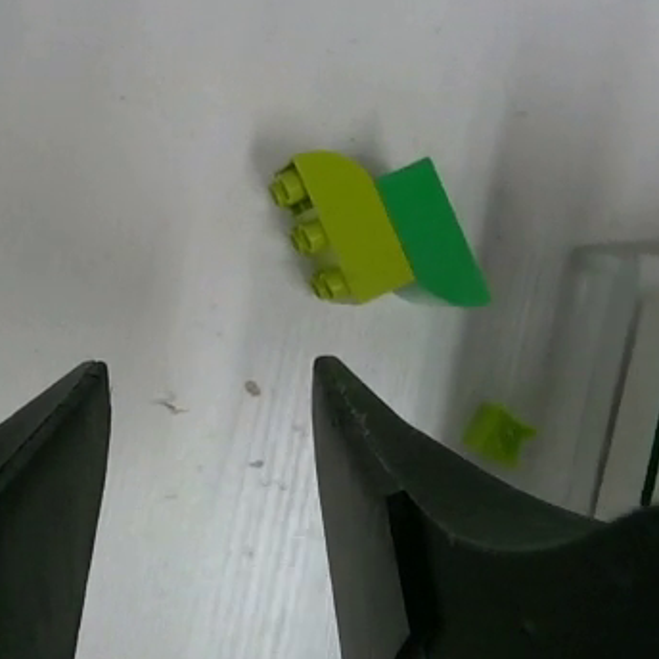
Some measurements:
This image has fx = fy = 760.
### Quick check: is the yellow-green brick near [345, 225] too wide for fingers that open to 1 cm? Reply YES or NO.
YES

### Does the green brick near [428, 227] measure more than 3 cm in width? Reply YES or NO.
NO

### The yellow-green brick near [345, 225] needs to end up where the green brick near [428, 227] is; how far left/right, up/down and forward/back should it go by the camera's axes? Give it in cm.
right by 2.5 cm, down by 0.0 cm, forward by 0.3 cm

